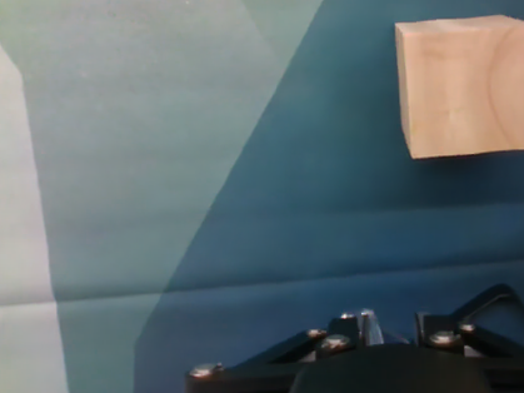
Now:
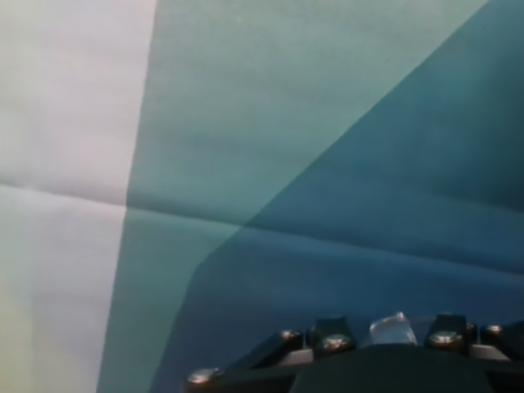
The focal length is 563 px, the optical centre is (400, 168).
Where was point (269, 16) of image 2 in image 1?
[124, 96]
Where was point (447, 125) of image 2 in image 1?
[313, 148]
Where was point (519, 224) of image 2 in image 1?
[413, 220]
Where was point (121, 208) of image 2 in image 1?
[52, 304]
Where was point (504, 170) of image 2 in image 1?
[380, 174]
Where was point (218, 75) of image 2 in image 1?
[97, 160]
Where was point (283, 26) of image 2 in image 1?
[138, 101]
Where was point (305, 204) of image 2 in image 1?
[213, 255]
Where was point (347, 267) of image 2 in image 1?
[271, 304]
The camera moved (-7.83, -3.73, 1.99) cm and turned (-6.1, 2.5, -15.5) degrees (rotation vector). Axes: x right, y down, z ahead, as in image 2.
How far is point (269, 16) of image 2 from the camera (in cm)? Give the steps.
Same point in image 1: (124, 96)
Lens distortion: small
With the camera's turn undone = (124, 96) rotated by (6.1, -2.5, 15.5) degrees = (124, -46)
Parallax in x = 124 - 269 = -145 px
Pixels from centre = 124 - 400 = -276 px
Depth = (focal length × move right - pixels from centre × move ahead) / parallax = (563 × (-7.83) - (-276) × 1.99) / (-145) = (-4408.29 - (-549.24)) / (-145) = -3859.05 / (-145) = 26.6 cm
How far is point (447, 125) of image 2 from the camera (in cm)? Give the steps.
Same point in image 1: (313, 148)
Lens distortion: small
With the camera's turn undone = (313, 148) rotated by (6.1, -2.5, 15.5) degrees = (304, 61)
Parallax in x = 304 - 447 = -143 px
Pixels from centre = 304 - 400 = -96 px
Depth = (focal length × move right - pixels from centre × move ahead) / parallax = (563 × (-7.83) - (-96) × 1.99) / (-143) = (-4408.29 - (-191.04)) / (-143) = -4217.25 / (-143) = 29.5 cm
